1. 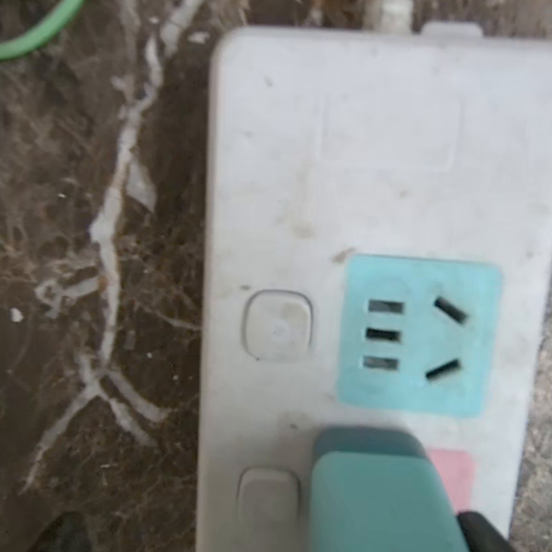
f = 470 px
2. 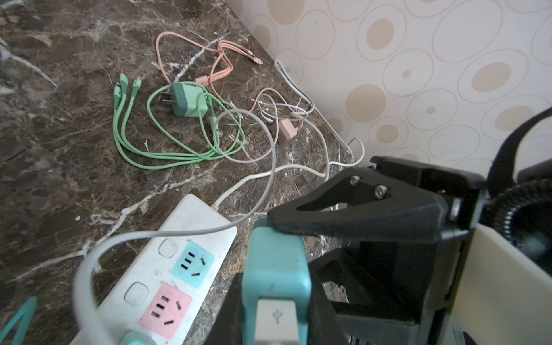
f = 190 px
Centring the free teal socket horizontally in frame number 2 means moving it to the right.
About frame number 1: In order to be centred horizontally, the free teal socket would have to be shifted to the left.
